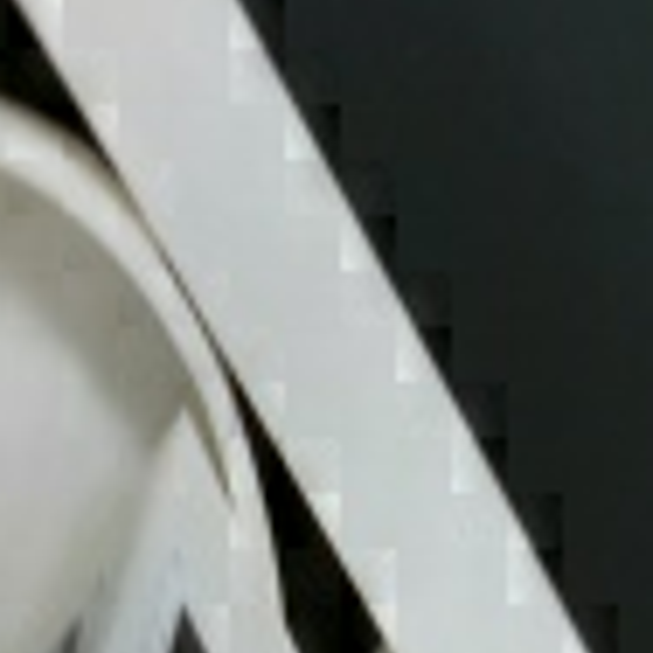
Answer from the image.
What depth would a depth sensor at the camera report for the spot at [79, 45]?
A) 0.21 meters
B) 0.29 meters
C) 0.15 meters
C)

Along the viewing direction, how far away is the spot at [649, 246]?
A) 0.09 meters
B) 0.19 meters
B)

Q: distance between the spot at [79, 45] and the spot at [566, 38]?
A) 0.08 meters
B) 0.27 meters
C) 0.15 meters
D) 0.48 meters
A)

